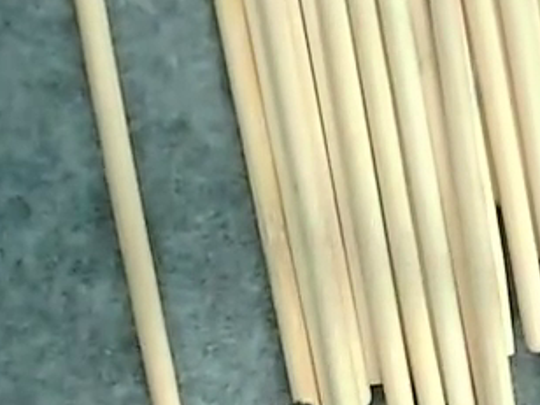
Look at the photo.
Relative to the camera, the surface at (532, 71) sits at a depth of 18.1 centimetres.
Relative to the camera, the surface at (409, 218) sits at a depth of 18.0 centimetres.
Relative to the camera, the surface at (170, 0) sits at a depth of 18.9 centimetres.
